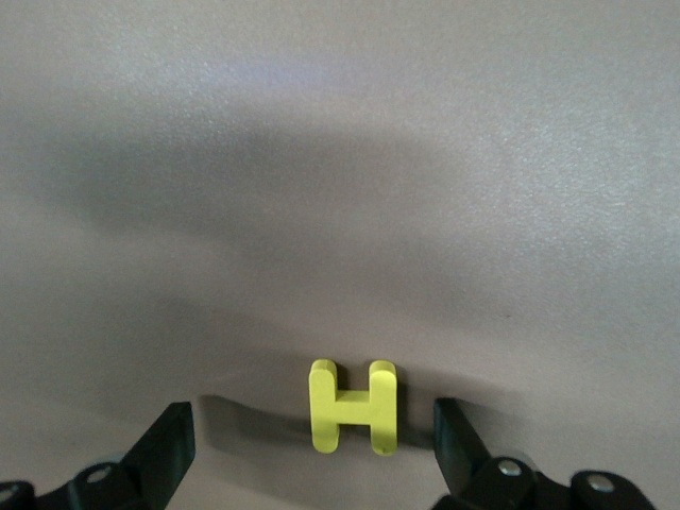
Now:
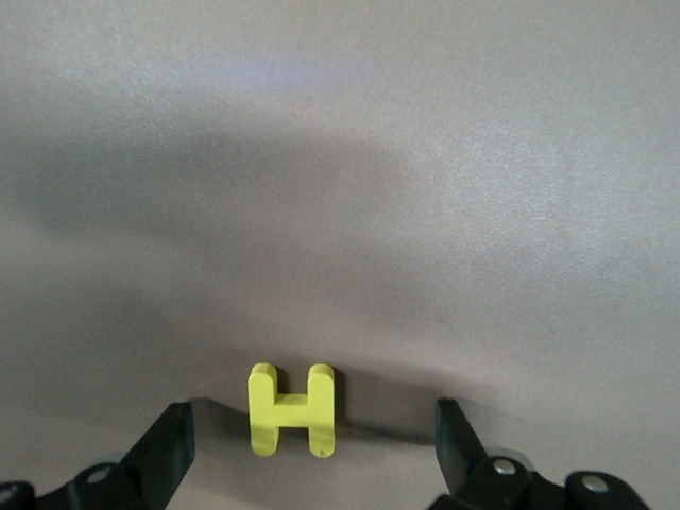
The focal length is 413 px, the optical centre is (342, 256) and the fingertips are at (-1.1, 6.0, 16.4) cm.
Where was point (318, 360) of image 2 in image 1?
[379, 356]
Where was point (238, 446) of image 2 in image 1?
[298, 443]
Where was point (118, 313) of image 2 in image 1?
[178, 310]
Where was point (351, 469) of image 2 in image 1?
[412, 467]
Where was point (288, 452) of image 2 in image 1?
[349, 449]
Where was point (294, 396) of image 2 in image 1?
[355, 393]
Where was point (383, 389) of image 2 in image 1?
[446, 387]
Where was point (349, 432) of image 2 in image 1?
[411, 430]
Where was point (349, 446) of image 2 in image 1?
[411, 444]
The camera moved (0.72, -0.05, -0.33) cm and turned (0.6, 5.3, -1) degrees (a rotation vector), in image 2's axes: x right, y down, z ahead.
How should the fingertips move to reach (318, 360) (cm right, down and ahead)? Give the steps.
Same point in image 1: (379, 356)
Lens distortion: small
Corrected for the turn = (379, 356) rotated by (-0.6, -5.3, 1) degrees = (339, 361)
Disparity in x = 339 − 318 = 21 px
Pixels from centre = 339 − 342 = -3 px
Depth = (focal length × move right − pixels from centre × move ahead) ÷ disparity = (413 × 0.72 − (-3) × (-0.33)) ÷ 21 = (297.36 − 0.99) ÷ 21 = 296.37 ÷ 21 = 14.1 cm
Right of the camera = (x − centre x) × depth ÷ focal length = (318 − 342) × 14.1 ÷ 413 = -0.8 cm
Down from the camera = (y − centre y) × depth ÷ focal length = (360 − 256) × 14.1 ÷ 413 = 3.6 cm
Offset = (right, down, depth) − fingertips = (-0.8, 3.6, 14.1) − (-1.1, 6.0, 16.4) = (0.3, -2.4, -2.3) cm
Between the fingers? no
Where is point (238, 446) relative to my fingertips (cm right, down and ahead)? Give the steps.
Same point in image 1: (298, 443)
Lens distortion: small
Corrected for the turn = (298, 443) rotated by (-0.6, -5.3, 1) degrees = (255, 450)
Disparity in x = 255 − 238 = 17 px
Pixels from centre = 255 − 342 = -87 px
Depth = (focal length × move right − pixels from centre × move ahead) ÷ disparity = (413 × 0.72 − (-87) × (-0.33)) ÷ 17 = (297.36 − 28.71) ÷ 17 = 268.65 ÷ 17 = 15.8 cm
Right of the camera = (x − centre x) × depth ÷ focal length = (238 − 342) × 15.8 ÷ 413 = -4.0 cm
Down from the camera = (y − centre y) × depth ÷ focal length = (446 − 256) × 15.8 ÷ 413 = 7.3 cm
Offset = (right, down, depth) − fingertips = (-4.0, 7.3, 15.8) − (-1.1, 6.0, 16.4) = (-2.9, 1.3, -0.6) cm
Between the fingers? maybe
